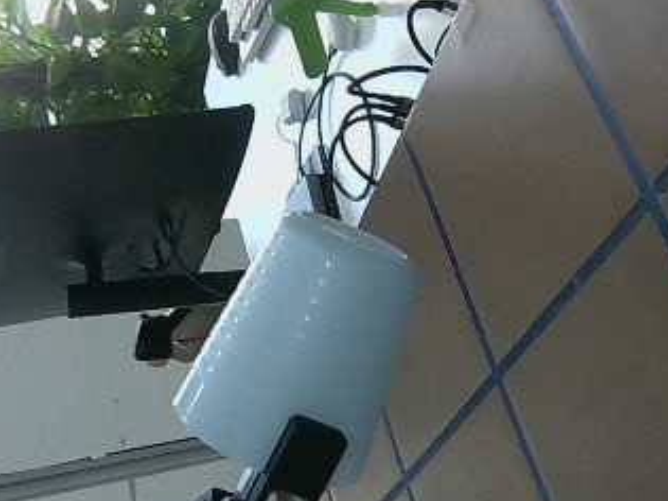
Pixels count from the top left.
Let me know whether the point at <41, 223> is farther from the camera than 80 cm. -> yes
Depth of the point at <304, 39> from the viewer? (in cm) -> about 106.2 cm
So how far away from us is the point at <395, 270> in this picture? (in cm) -> about 38.4 cm
Does the point at <584, 139> fall at a range of less than 110 cm from the camera? -> yes
What's the range from the camera to the point at <560, 139>? (in cm) -> about 63.7 cm
Depth estimate for the point at <244, 423>, please. (in cm) -> about 36.7 cm
So how far away from us is the point at <62, 179> in this picture? (in cm) -> about 106.6 cm
Distance between the point at <62, 179> and the point at <584, 139> please
(in cm) -> about 63.5 cm
